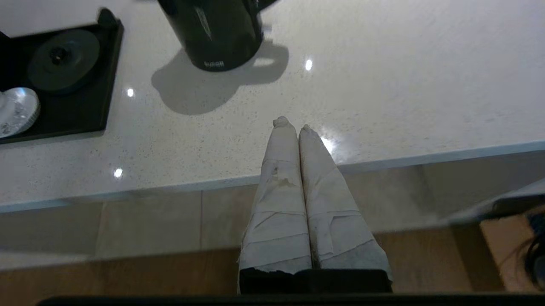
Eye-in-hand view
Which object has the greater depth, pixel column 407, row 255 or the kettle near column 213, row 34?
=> pixel column 407, row 255
